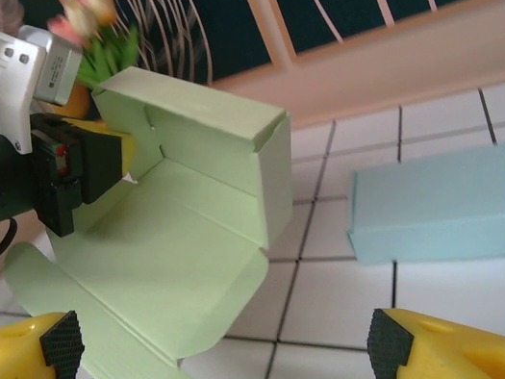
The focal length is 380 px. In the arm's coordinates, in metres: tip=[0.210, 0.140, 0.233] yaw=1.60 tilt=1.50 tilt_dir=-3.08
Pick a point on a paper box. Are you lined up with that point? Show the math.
Paper box: pixel (161, 265)
Going straight down, the gripper lands: below the image
Gap right in the image: about -0.093 m
Gap up in the image: about 0.159 m
Image right, in the arm's axes = (cos(yaw), sin(yaw)) = (cos(1.60), sin(1.60)) = (-0.029, 1.000)
Image up, in the arm's axes = (-sin(yaw), cos(yaw)) = (-1.000, -0.029)
Move = gap right * image right + gap up * image up = -0.093 * (-0.029, 1.000) + 0.159 * (-1.000, -0.029) = (-0.156, -0.098) m
New position = tip + move = (0.210, 0.140) + (-0.156, -0.098) = (0.054, 0.042) m
Distance to move = sqrt((-0.156)^2 + (-0.098)^2) = 0.184 m
Lined up (within 0.02 m)? 0.184 >= 0.02, so no
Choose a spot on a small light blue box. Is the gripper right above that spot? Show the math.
Small light blue box: pixel (451, 206)
Going straight down, the gripper lands: below the image
Gap right in the image: about 0.138 m
Gap up in the image: about 0.214 m
Image right, in the arm's axes = (cos(yaw), sin(yaw)) = (cos(1.60), sin(1.60)) = (-0.029, 1.000)
Image up, in the arm's axes = (-sin(yaw), cos(yaw)) = (-1.000, -0.029)
Move = gap right * image right + gap up * image up = 0.138 * (-0.029, 1.000) + 0.214 * (-1.000, -0.029) = (-0.218, 0.132) m
New position = tip + move = (0.210, 0.140) + (-0.218, 0.132) = (-0.008, 0.272) m
Distance to move = sqrt((-0.218)^2 + 0.132^2) = 0.255 m
Lined up (within 0.02 m)? 0.255 >= 0.02, so no
